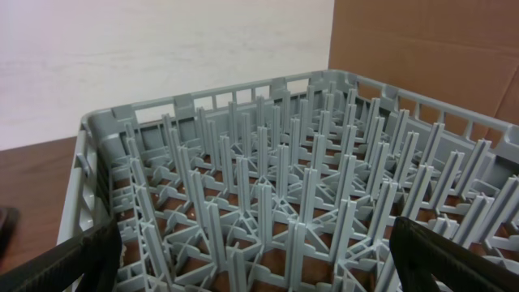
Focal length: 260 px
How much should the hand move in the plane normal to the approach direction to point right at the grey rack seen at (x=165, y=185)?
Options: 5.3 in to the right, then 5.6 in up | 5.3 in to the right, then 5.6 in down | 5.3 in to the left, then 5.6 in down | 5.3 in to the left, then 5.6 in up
5.3 in to the left, then 5.6 in down
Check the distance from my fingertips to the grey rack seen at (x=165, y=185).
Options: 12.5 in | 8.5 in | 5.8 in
12.5 in
